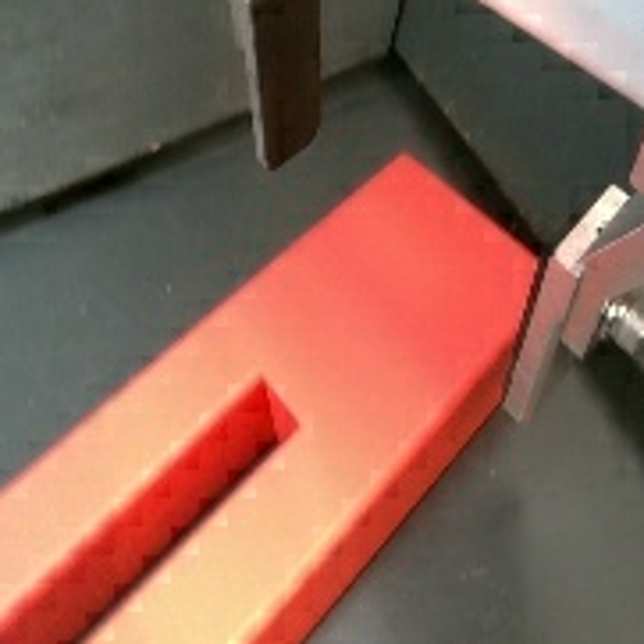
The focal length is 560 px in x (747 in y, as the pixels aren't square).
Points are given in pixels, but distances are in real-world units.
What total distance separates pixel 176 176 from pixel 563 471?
16.7 centimetres

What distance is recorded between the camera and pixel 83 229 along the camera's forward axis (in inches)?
8.59

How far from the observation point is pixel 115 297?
0.654ft

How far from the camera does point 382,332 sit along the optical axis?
5.89 inches

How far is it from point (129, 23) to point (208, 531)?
160mm

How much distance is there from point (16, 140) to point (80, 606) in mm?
139

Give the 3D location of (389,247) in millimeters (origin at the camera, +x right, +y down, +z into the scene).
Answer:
(20, -16, 165)

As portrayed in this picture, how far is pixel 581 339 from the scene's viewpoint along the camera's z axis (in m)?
0.111

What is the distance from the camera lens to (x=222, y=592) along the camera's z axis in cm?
11.8

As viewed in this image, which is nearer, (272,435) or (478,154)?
(272,435)

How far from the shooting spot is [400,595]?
0.138 m

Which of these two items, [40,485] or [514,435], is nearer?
[40,485]

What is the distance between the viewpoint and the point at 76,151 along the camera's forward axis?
219 mm

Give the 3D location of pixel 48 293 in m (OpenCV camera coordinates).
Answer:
(-0.096, -0.007, 0.203)

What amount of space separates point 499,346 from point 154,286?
12.0cm

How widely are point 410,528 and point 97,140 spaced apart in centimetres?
16.1

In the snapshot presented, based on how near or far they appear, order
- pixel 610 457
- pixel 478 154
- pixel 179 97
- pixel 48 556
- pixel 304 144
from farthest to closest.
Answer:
pixel 179 97
pixel 478 154
pixel 304 144
pixel 610 457
pixel 48 556

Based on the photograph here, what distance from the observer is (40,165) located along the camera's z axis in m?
0.217

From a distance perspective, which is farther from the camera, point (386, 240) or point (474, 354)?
point (386, 240)

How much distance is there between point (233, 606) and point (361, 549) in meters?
0.033

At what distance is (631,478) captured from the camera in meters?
0.147

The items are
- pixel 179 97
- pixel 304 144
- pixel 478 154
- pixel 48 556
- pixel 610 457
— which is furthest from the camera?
pixel 179 97

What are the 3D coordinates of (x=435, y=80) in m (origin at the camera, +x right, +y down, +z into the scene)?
(0.046, -0.073, 0.225)
